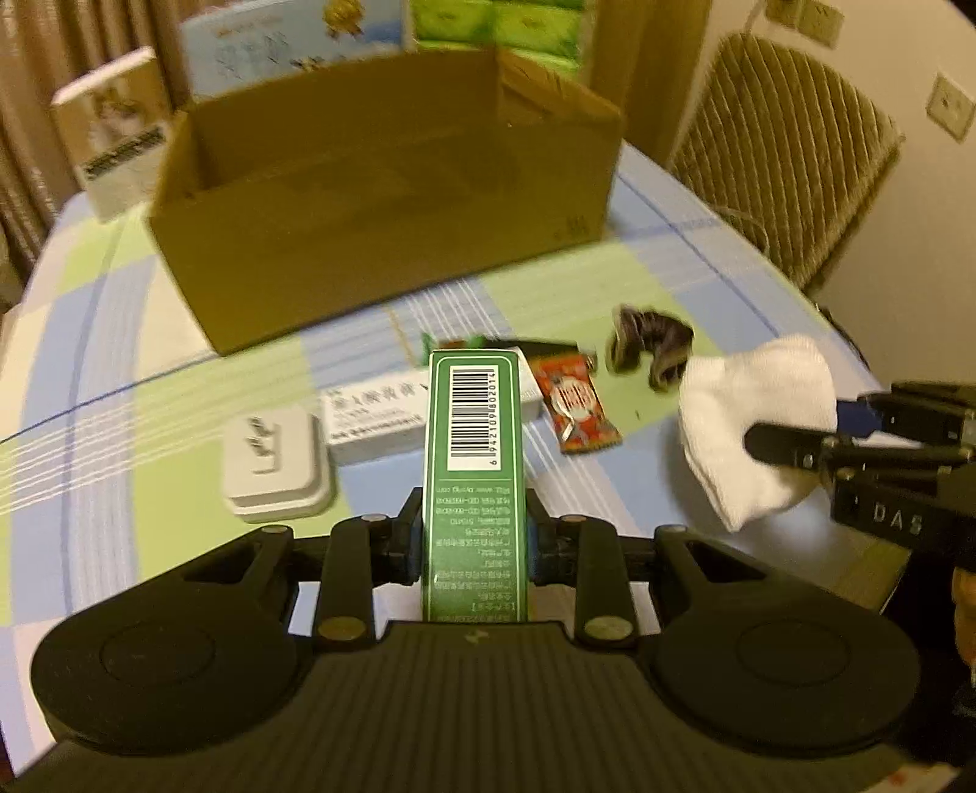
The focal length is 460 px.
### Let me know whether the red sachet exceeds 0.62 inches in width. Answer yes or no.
Yes.

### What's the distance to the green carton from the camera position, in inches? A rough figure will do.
5 inches.

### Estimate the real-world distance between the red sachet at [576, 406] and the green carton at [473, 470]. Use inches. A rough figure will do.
6 inches.

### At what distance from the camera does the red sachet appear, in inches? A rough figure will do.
11 inches.

